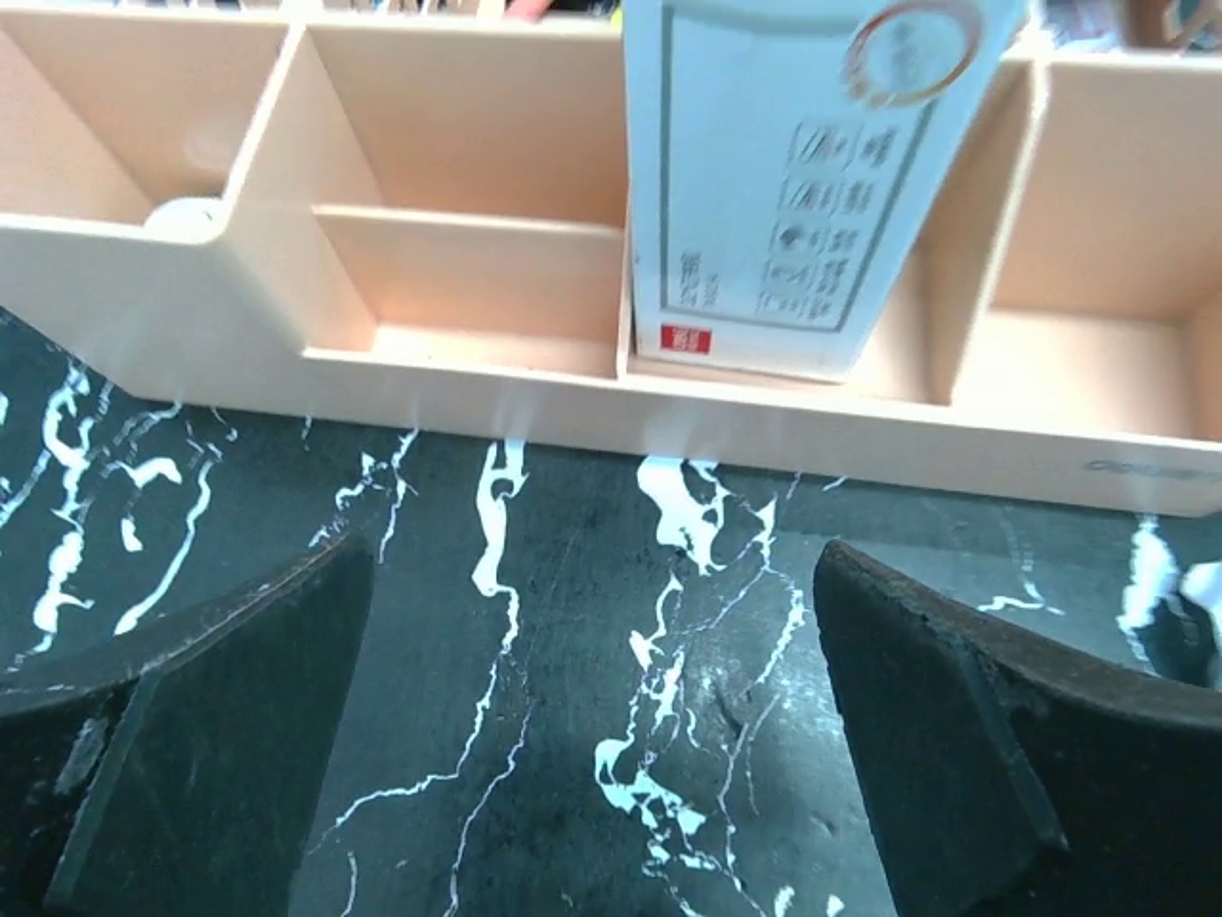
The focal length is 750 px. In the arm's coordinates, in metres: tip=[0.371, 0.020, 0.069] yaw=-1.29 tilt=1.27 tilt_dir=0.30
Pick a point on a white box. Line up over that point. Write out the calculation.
White box: pixel (799, 125)
Where the gripper would land: (602, 616)
Gap right in the picture ≈ 0.038 m
Gap up in the picture ≈ 0.061 m
Picture right, in the arm's axes = (cos(yaw), sin(yaw)) = (cos(-1.29), sin(-1.29)) = (0.277, -0.961)
Picture up, in the arm's axes = (-sin(yaw), cos(yaw)) = (0.961, 0.277)
Move = gap right · picture right + gap up · picture up = 0.038 · (0.277, -0.961) + 0.061 · (0.961, 0.277) = (0.069, -0.020) m
Goal = tip + move = (0.371, 0.020) + (0.069, -0.020) = (0.440, 0.000) m
Distance to move = √(0.069² + (-0.020)²) = 0.072 m
Already lined up (within 0.02 m)? 0.072 ≥ 0.02, so no
